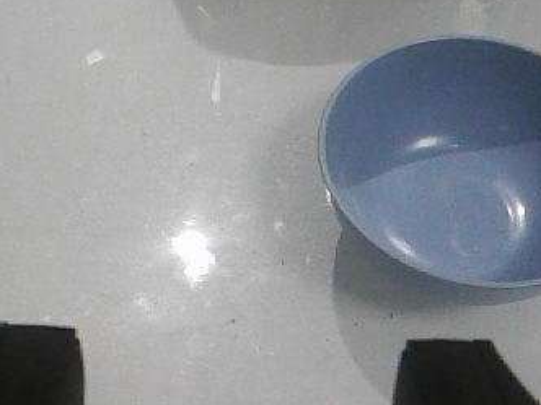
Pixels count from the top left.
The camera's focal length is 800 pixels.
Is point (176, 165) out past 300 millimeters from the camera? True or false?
True

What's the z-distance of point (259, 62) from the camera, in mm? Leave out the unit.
453

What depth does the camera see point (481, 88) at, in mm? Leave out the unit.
396

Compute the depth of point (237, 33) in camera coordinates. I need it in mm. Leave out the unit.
465

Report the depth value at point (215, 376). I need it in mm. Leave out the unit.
348

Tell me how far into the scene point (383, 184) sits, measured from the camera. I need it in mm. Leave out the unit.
398

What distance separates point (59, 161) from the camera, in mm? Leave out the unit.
412

